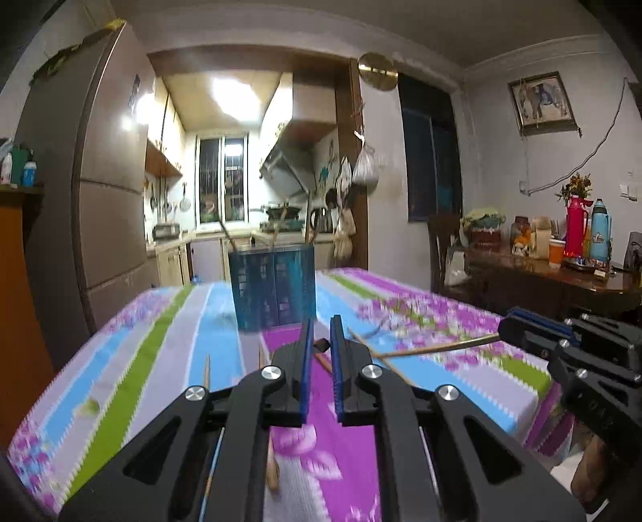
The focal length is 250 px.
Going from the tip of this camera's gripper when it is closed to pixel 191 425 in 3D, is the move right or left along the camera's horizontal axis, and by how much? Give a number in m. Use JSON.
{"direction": "left", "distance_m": 0.036}

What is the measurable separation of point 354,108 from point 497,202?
5.073 ft

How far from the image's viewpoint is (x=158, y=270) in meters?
1.39

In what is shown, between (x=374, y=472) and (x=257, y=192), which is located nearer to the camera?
(x=374, y=472)

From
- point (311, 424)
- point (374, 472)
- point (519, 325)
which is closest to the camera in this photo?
point (519, 325)

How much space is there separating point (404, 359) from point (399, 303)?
0.22m

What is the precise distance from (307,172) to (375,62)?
1.23m

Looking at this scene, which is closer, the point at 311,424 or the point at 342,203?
the point at 311,424

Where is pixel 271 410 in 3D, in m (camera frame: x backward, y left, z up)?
(-0.065, 0.015, -0.044)

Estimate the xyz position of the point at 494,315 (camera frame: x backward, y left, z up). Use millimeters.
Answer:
(-386, -333, -95)

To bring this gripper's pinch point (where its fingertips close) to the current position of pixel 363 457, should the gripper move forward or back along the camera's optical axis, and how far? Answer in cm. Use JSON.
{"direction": "forward", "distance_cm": 2.2}

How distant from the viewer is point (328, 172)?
1999 mm

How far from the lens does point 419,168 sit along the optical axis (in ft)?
5.73

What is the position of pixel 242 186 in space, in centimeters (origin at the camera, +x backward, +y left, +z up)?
(-337.1, 116.3, 117.7)

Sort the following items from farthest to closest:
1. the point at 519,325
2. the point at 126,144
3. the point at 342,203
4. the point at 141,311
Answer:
1. the point at 342,203
2. the point at 126,144
3. the point at 141,311
4. the point at 519,325

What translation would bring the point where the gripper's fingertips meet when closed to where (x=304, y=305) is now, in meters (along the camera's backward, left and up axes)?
(-0.300, 0.030, -0.035)

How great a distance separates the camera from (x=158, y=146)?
5.432ft

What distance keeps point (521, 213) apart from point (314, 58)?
205.9 cm

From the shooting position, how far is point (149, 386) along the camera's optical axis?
22.3cm

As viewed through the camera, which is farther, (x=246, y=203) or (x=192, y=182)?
(x=246, y=203)

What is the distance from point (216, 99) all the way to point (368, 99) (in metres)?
1.75

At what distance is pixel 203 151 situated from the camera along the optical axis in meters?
3.01

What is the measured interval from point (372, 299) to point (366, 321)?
116mm

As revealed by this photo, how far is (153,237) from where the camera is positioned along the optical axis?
2.53 m

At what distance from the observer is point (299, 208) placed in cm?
226.5

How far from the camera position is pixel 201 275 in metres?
2.79

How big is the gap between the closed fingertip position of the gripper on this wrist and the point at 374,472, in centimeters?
12.8
